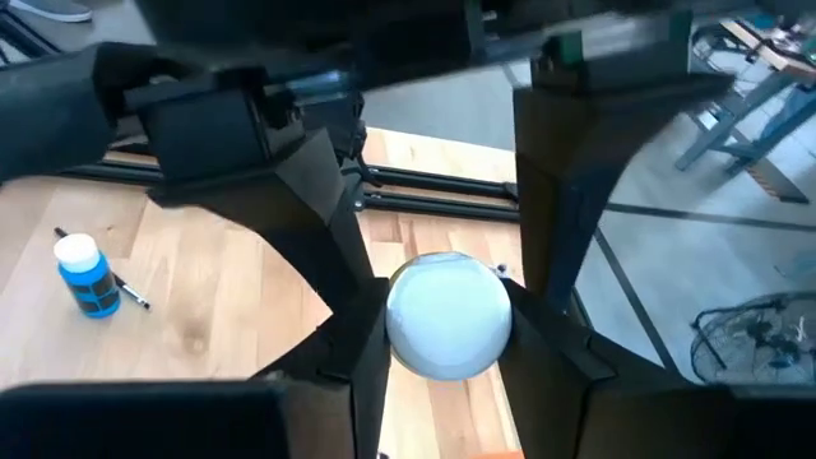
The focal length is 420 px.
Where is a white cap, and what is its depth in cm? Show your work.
Pixel: (74, 247)
Edge pixels: (68, 236), (85, 270)
Size in the image = sqrt((85 - 68)**2 + (270 - 236)**2) = 38 px
Actual size ~ 3.2 cm
Depth = focal length * actual size / size in the image = 420 * 3.2 / 38 = 35.4 cm
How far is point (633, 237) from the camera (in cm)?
224.2
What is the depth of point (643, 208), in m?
2.459
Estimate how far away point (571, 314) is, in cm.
59.1
